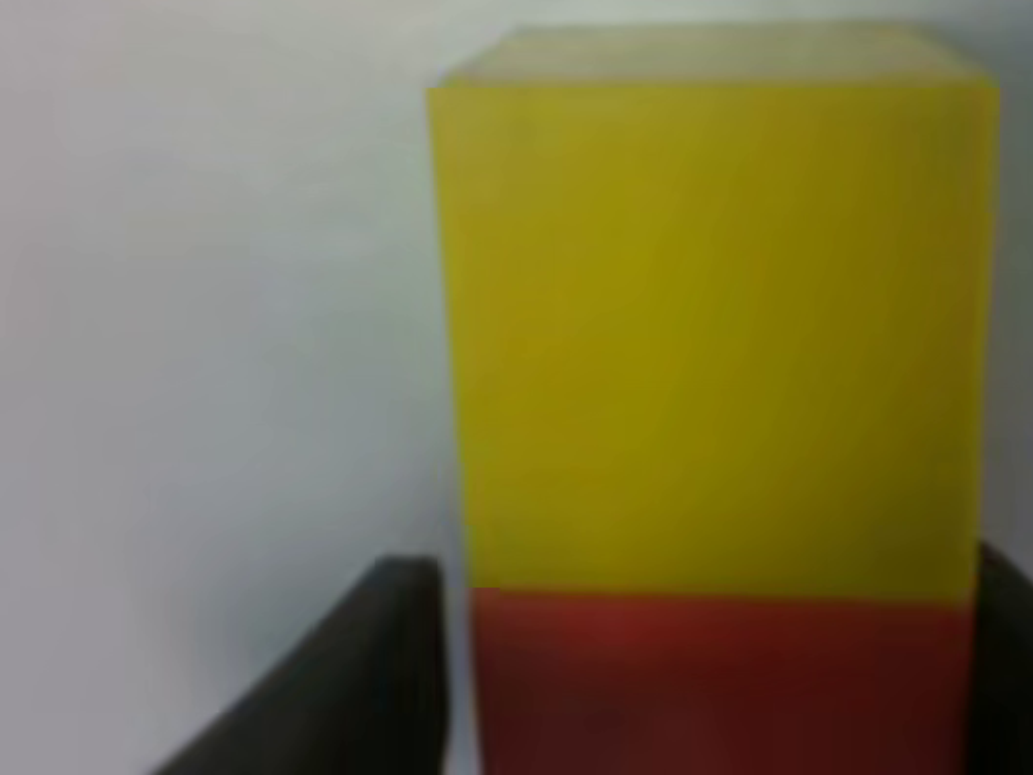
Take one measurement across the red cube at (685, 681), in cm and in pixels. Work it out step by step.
Actual span ≈ 4.2 cm
Opposite edges: (479, 681), (967, 681)
Span in the image = 967 - 479 = 488 px
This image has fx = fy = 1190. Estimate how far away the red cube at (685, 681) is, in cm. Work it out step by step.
Distance from the camera = focal length * actual span / span in the image = 1190 * 4.2 / 488 = 10.2 cm
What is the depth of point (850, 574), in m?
0.098
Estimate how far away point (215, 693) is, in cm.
9.4
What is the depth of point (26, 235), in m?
0.127
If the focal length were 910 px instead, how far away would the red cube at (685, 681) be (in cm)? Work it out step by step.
Distance from the camera = focal length * actual span / span in the image = 910 * 4.2 / 488 = 7.8 cm
